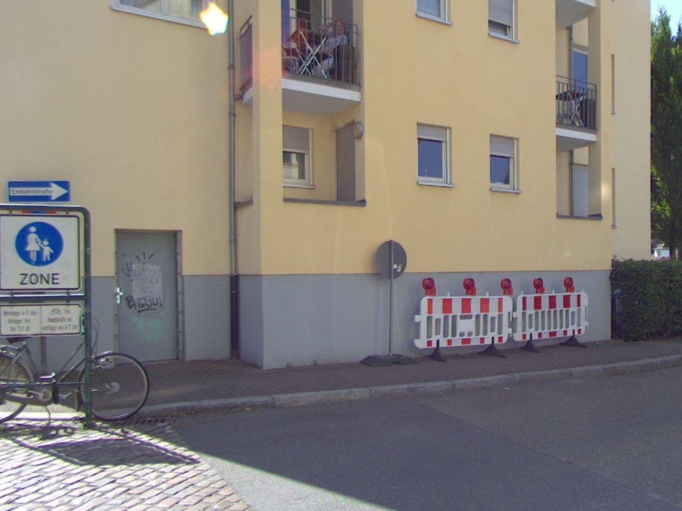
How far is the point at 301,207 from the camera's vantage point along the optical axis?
8993mm

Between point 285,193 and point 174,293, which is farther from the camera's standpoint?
point 285,193

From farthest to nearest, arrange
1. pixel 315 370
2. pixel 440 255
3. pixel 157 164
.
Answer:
pixel 440 255
pixel 157 164
pixel 315 370

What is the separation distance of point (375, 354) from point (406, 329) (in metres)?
0.80

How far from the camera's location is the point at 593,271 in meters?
11.9

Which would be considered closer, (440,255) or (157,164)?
(157,164)

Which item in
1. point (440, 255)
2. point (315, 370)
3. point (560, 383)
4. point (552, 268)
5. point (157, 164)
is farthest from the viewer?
point (552, 268)

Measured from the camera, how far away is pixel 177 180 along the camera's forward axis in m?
9.51

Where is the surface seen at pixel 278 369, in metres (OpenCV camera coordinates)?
(-0.91, 1.62, 8.68)

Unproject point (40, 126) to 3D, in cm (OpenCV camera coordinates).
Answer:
(-413, -172, 871)

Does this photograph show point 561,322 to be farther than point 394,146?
Yes

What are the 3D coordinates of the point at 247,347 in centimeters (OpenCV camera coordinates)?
(-143, 137, 916)

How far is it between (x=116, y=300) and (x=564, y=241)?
27.3 feet

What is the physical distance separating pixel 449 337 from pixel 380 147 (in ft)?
10.8

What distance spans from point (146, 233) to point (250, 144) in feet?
7.40

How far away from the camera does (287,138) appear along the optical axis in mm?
10405

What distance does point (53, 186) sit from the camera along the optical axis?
8.42 metres

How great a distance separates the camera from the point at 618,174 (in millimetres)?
14206

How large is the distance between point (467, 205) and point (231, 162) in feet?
13.6

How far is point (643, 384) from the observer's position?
7.60 meters

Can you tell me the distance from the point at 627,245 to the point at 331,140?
28.4ft

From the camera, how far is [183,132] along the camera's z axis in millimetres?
9567

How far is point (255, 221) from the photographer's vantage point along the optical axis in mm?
8660
